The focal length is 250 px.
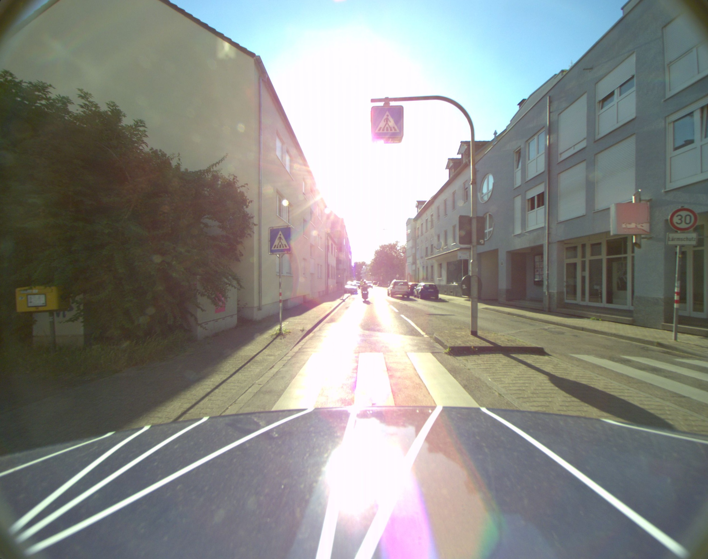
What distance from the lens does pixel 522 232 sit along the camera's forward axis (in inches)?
557

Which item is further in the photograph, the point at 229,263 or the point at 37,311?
the point at 229,263

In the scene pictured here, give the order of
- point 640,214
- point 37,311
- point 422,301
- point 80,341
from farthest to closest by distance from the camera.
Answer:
point 422,301 > point 640,214 > point 80,341 > point 37,311

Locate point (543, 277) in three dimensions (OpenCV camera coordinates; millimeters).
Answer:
(11020, -251, 14586)

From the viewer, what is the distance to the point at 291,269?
46.7ft

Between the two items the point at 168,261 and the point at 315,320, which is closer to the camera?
the point at 168,261

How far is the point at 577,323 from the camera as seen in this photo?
12211mm

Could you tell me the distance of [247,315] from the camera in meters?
9.11

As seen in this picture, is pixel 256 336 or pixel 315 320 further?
pixel 315 320

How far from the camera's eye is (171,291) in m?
5.30

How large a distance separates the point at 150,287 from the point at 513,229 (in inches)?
676

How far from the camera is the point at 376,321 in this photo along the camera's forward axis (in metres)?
15.5

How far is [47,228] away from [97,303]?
149 centimetres

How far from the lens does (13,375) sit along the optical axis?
13.6ft

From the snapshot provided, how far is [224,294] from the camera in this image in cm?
637

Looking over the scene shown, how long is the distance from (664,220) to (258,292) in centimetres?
1335

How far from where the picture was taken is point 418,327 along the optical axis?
13.4m

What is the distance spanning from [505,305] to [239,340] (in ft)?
50.4

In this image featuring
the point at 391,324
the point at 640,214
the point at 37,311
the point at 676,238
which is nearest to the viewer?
the point at 37,311

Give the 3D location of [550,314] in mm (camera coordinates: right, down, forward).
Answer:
(9312, 1560, 11885)

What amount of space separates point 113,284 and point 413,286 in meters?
45.3

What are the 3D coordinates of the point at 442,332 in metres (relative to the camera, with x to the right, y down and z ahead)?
(4.25, 2.43, 12.15)

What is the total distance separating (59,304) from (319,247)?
19539 millimetres
